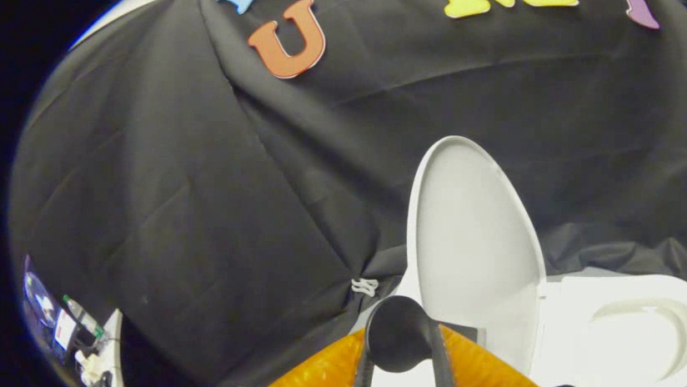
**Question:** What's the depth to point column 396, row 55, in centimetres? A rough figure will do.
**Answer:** I'd estimate 72 cm.

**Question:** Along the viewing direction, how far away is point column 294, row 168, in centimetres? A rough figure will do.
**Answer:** That's 112 cm.

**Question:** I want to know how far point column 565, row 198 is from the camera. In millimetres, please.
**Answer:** 737 mm, roughly.

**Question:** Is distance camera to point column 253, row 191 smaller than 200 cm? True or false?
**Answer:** true

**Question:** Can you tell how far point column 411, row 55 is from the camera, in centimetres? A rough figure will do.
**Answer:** Looks like 70 cm.

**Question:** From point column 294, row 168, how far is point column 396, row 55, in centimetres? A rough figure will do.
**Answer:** Approximately 65 cm.

